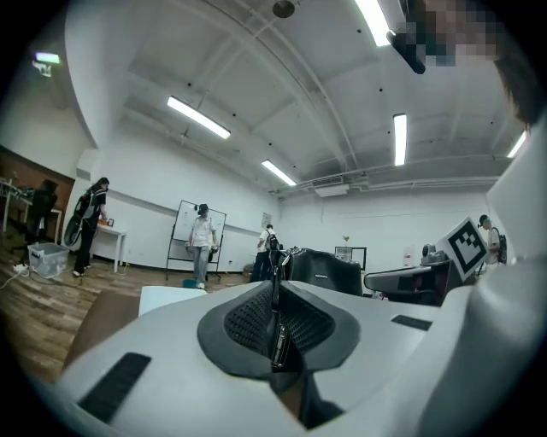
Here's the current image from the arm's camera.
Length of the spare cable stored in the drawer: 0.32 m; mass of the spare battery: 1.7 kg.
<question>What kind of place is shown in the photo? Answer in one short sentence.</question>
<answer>It is a large indoor workspace with white walls and long ceiling lights.</answer>
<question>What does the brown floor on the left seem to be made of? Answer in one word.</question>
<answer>Wood</answer>
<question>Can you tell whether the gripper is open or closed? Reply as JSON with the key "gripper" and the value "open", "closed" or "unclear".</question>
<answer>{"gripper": "unclear"}</answer>
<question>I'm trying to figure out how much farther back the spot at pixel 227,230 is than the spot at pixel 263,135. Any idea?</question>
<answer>roughly 0.89 meters</answer>
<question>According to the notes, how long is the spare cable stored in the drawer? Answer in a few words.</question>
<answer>0.32 m long</answer>
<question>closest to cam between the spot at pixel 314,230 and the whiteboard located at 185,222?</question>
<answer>the whiteboard located at 185,222</answer>
